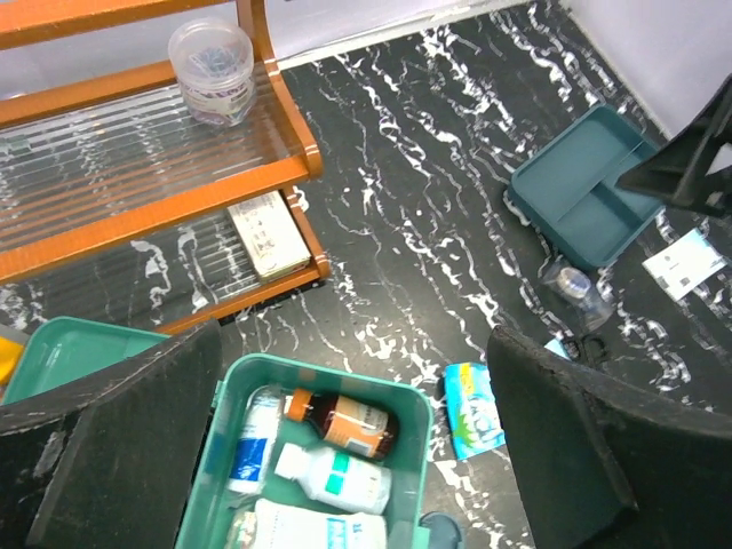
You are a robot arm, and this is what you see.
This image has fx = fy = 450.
**Are my finger tips less than 5 inches off from the lid @ (293,460)?**
No.

**Are my finger tips less than 5 inches off from the plastic cup?**
No.

